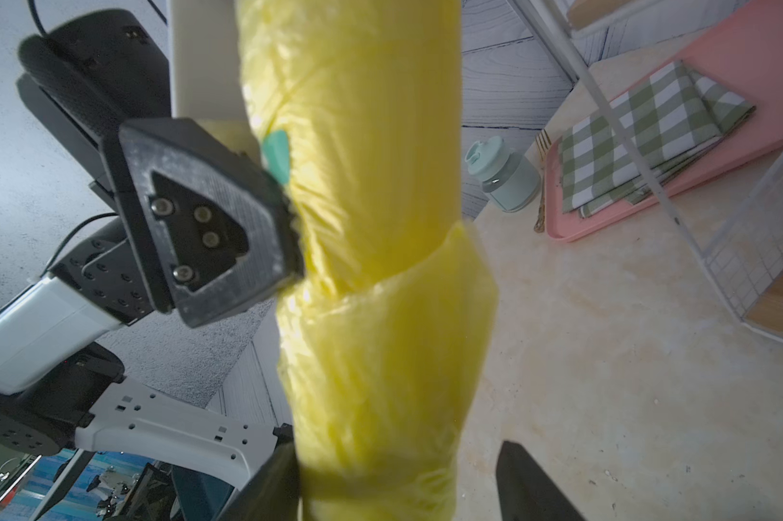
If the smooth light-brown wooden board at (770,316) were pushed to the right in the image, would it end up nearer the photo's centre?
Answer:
no
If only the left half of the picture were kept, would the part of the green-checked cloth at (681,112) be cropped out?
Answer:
yes
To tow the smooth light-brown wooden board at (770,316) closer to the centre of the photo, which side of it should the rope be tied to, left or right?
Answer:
left
